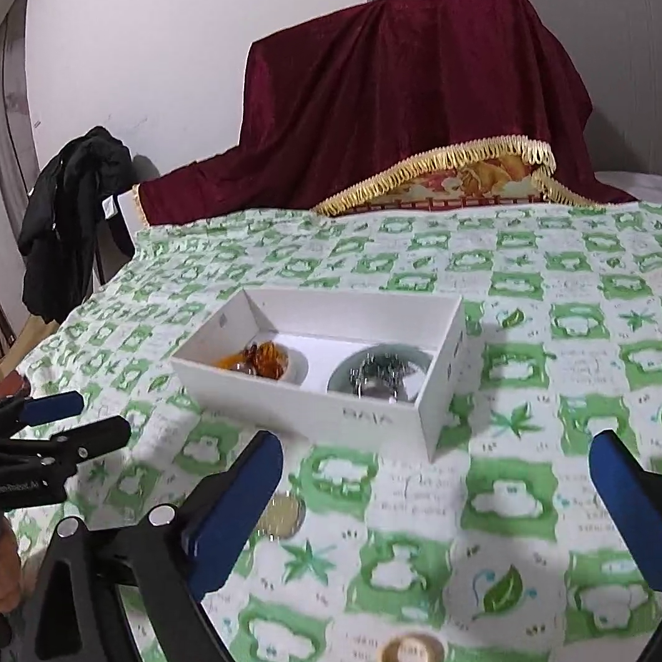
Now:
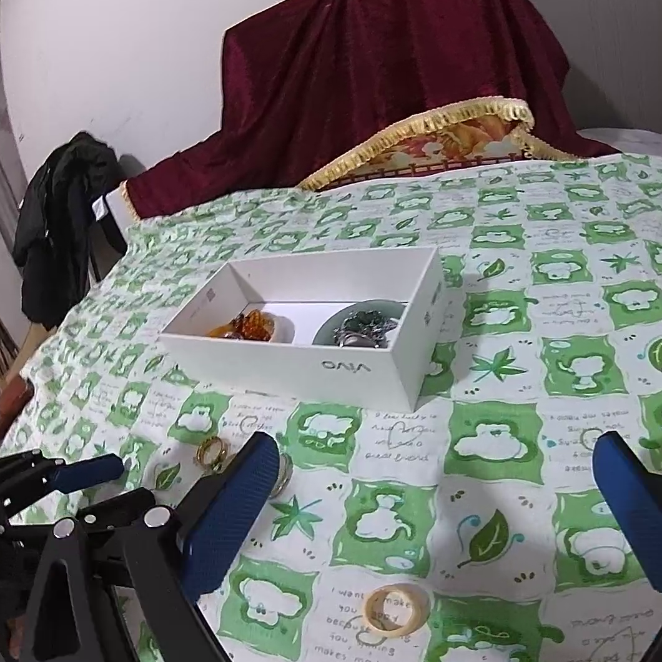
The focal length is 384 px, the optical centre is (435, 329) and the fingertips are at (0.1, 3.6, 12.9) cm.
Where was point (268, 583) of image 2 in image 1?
[279, 624]
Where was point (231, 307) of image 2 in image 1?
[242, 335]
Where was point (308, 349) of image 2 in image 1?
[327, 395]
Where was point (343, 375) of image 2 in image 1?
[363, 423]
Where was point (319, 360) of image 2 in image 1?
[339, 406]
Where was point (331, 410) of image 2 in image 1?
[346, 454]
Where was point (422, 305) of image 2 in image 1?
[446, 358]
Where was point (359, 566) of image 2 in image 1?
[374, 614]
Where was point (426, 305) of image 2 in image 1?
[449, 358]
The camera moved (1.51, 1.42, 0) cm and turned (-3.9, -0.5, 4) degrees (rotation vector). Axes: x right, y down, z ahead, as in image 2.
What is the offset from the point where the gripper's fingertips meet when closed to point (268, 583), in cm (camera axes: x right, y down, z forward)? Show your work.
In image 1: (279, 624)
Lens distortion: too large to triangulate
Estimated depth ≈ 13.0 cm
Right of the camera ≈ -7.4 cm
Down from the camera ≈ 11.2 cm
Offset = (right, down, depth) - fingertips = (-7.4, 11.2, 13.0) - (0.1, 3.6, 12.9) = (-7.5, 7.6, 0.1) cm
Is that point where the fingertips would close? no
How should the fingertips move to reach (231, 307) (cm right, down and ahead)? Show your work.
In image 1: (242, 335)
Lens distortion: too large to triangulate
Estimated depth ≈ 29.1 cm
Right of the camera ≈ -17.2 cm
Down from the camera ≈ -1.8 cm
Offset = (right, down, depth) - fingertips = (-17.2, -1.8, 29.1) - (0.1, 3.6, 12.9) = (-17.3, -5.4, 16.2) cm
Is that point where the fingertips would close? no
